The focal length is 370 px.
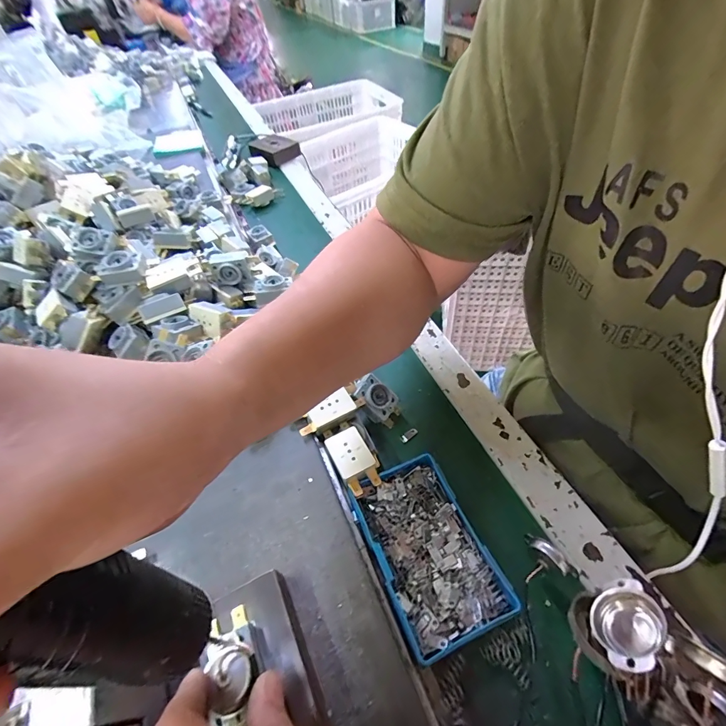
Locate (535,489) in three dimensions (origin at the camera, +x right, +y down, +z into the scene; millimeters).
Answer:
(135, 99, 292)

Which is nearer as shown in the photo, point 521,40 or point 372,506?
point 521,40

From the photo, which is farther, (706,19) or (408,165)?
(408,165)

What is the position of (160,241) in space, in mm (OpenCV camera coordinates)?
(-230, -138, 426)

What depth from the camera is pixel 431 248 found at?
263 mm

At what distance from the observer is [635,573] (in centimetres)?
25.1

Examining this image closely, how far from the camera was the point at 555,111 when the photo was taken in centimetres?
19.6

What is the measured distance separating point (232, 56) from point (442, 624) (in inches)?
76.32

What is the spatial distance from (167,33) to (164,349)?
6.009 feet

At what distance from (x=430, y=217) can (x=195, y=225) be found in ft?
1.17

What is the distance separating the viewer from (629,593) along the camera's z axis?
6.54 inches

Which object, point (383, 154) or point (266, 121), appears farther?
point (266, 121)

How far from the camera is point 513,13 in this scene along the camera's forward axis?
187 mm

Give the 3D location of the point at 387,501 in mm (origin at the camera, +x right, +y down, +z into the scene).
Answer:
(19, 104, 282)

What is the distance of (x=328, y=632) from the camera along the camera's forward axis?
222mm

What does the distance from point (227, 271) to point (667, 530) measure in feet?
1.40

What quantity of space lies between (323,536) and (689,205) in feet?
0.90

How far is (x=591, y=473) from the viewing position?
0.30m

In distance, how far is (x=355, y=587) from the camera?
235mm

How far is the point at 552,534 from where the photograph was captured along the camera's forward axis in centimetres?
27.1

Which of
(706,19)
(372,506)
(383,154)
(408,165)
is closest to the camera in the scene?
(706,19)

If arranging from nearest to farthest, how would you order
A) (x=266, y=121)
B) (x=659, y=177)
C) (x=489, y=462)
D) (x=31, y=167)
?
(x=659, y=177)
(x=489, y=462)
(x=31, y=167)
(x=266, y=121)

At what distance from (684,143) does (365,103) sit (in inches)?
63.96
